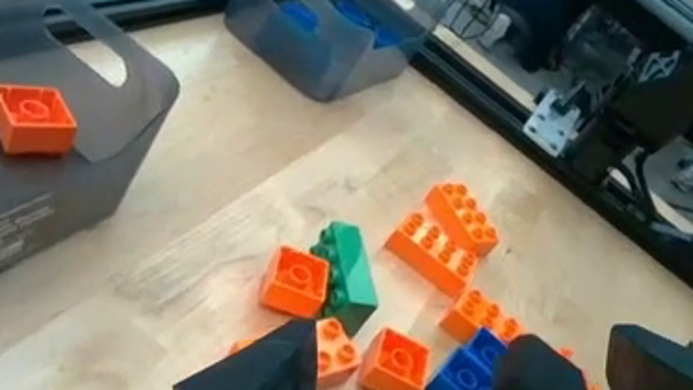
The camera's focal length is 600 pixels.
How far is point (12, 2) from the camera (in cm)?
31.6
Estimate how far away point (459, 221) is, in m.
0.484
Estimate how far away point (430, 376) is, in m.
0.379
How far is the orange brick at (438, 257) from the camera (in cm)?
43.0
